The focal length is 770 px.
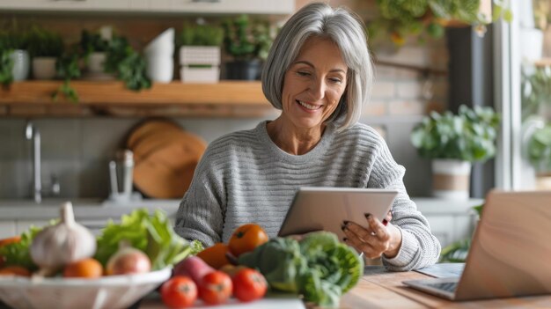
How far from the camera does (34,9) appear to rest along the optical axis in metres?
3.58

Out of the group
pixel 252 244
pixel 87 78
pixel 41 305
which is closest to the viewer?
pixel 41 305

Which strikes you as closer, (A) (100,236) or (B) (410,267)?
(A) (100,236)

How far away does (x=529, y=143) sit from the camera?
3.85 metres

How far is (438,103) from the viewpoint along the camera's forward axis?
4.16 meters

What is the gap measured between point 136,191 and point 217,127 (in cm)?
53

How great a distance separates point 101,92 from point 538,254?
2544 millimetres

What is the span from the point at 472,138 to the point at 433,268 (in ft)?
6.35

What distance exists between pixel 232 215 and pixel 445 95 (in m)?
2.38

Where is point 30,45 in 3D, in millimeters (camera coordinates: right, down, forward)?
(-1183, -527, 3695)

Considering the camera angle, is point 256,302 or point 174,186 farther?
point 174,186

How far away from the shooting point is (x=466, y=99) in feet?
13.2

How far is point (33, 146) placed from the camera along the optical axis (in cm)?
385

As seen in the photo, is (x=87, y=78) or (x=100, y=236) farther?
(x=87, y=78)

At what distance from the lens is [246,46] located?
12.1 ft

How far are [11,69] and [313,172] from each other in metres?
1.96

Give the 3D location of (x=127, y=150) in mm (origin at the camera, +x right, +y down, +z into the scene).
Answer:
(-740, -22, 3820)

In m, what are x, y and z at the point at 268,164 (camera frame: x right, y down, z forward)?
(-0.02, 0.03, 2.16)

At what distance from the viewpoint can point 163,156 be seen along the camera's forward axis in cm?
378

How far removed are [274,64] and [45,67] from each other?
1.89 metres

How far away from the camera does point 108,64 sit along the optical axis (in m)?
3.62

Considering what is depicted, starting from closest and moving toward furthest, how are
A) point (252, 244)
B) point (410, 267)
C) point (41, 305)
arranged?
point (41, 305) < point (252, 244) < point (410, 267)

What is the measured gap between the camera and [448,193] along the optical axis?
3.79 meters
